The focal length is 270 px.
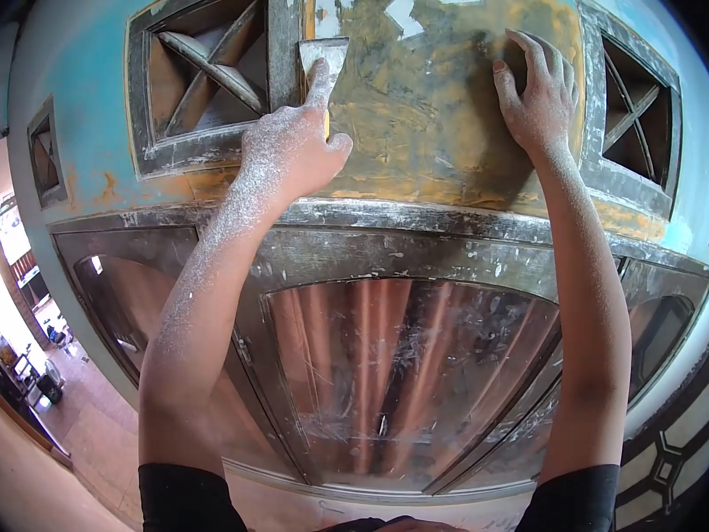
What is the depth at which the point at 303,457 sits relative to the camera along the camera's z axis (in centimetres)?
89.3

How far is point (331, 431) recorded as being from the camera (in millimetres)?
724

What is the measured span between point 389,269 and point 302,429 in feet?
2.13

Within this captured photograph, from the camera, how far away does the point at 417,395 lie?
839 mm

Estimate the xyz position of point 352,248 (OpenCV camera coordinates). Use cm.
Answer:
(-0.3, -2.5, 37.9)

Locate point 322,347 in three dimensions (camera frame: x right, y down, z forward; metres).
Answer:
(-0.100, 0.260, 0.845)

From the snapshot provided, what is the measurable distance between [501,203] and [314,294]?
1.784 feet

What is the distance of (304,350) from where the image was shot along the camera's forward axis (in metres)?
0.80

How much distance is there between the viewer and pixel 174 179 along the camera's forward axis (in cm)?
33.5

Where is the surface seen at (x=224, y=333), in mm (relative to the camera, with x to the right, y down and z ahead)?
(-124, 65, 236)

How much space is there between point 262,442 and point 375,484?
34.16 inches

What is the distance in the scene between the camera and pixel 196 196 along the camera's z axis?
1.139 feet

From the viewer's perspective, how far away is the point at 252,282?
1.431 ft

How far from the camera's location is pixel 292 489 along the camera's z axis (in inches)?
52.47

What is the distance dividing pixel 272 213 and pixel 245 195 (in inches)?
1.13

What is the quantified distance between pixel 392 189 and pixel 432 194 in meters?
0.05

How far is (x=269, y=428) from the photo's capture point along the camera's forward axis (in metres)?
0.76

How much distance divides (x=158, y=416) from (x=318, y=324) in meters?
0.62
